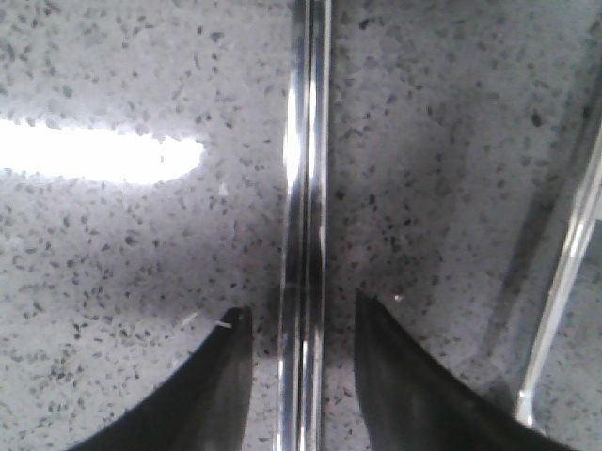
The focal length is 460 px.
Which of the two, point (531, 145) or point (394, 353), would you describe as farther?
point (531, 145)

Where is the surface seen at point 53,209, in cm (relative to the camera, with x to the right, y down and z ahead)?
(-6.1, -0.1, 11.5)

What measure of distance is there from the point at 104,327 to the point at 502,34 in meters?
0.127

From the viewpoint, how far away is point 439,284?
0.438ft

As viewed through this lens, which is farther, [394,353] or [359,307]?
[359,307]

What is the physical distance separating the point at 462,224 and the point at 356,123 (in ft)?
0.136

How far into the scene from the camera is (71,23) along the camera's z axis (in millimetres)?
103

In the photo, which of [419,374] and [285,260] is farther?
[285,260]

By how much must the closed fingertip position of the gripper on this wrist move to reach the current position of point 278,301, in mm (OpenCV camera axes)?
(-8, -8, 13)

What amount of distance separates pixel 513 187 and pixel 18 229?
0.129 m

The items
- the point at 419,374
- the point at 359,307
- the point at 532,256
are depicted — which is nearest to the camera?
the point at 419,374

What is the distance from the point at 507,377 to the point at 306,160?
0.096m

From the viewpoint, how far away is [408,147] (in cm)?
12.0

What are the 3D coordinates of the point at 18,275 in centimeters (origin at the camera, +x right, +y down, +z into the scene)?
(-7.2, 1.6, 12.0)

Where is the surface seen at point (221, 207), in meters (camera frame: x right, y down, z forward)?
(-0.020, -0.002, 0.120)

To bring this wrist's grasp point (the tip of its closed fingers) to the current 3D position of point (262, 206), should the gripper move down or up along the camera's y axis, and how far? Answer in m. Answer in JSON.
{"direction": "up", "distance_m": 0.034}

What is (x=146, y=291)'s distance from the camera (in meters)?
0.125

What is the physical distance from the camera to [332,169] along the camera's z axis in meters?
0.120

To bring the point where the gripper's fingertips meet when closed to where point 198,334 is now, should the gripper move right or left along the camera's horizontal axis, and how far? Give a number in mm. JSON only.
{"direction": "left", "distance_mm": 31}

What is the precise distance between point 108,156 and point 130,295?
38mm

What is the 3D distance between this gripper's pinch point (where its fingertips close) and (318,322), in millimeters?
17

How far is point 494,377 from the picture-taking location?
0.146 meters

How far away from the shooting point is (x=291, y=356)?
136 millimetres

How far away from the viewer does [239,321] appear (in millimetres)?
103

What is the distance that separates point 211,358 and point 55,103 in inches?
2.72

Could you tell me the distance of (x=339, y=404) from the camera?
5.65 inches

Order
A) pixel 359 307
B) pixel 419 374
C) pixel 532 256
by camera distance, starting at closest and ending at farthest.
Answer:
pixel 419 374 → pixel 359 307 → pixel 532 256
